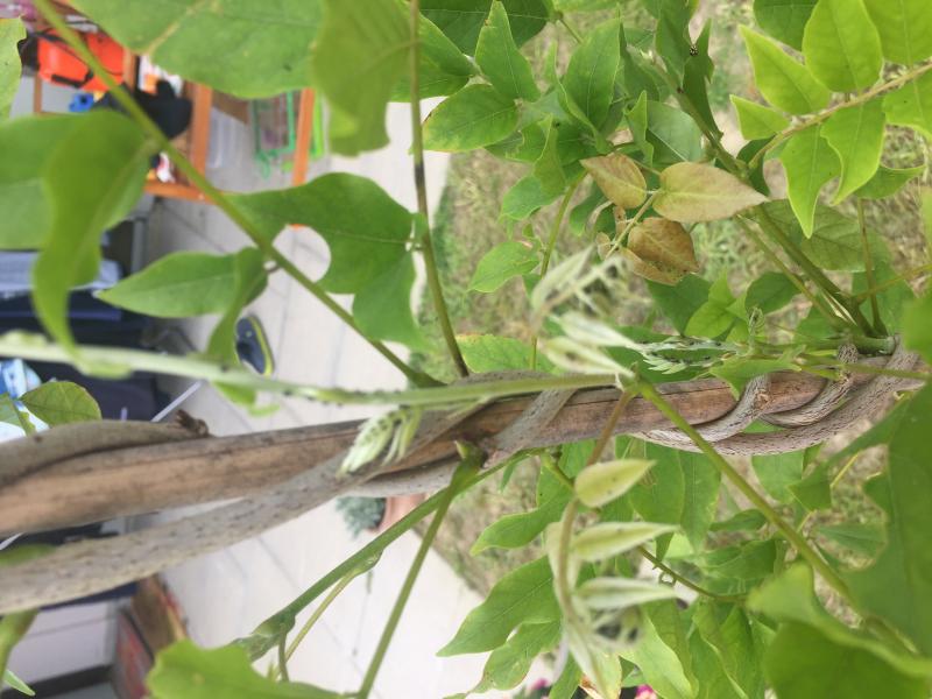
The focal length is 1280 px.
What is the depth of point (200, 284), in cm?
44.9
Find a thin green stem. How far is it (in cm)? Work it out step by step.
Location: (371, 550)
Endpoints: (259, 627), (506, 459)
Apparent size = √((506 - 259)² + (627 - 459)²) = 299 px
Real size ≈ 11.6 cm
Depth = focal length × real size / apparent size = 1280 × 11.6 / 299 = 49.7 cm
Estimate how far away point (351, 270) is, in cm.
48.0
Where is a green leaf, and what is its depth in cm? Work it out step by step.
Location: (84, 207)
Endpoints: (47, 329), (114, 112)
Apparent size = √((114 - 47)² + (329 - 112)²) = 227 px
Real size ≈ 6.7 cm
Depth = focal length × real size / apparent size = 1280 × 6.7 / 227 = 37.8 cm
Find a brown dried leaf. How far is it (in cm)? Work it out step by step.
Location: (618, 178)
Endpoints: (590, 157), (643, 199)
Apparent size = √((643 - 590)² + (199 - 157)²) = 68 px
Real size ≈ 2.9 cm
Depth = focal length × real size / apparent size = 1280 × 2.9 / 68 = 54.6 cm
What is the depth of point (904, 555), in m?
0.409
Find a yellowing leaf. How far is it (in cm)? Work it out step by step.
Location: (703, 193)
Endpoints: (659, 191), (765, 197)
Apparent size = √((765 - 659)² + (197 - 191)²) = 106 px
Real size ≈ 4.4 cm
Depth = focal length × real size / apparent size = 1280 × 4.4 / 106 = 53.1 cm
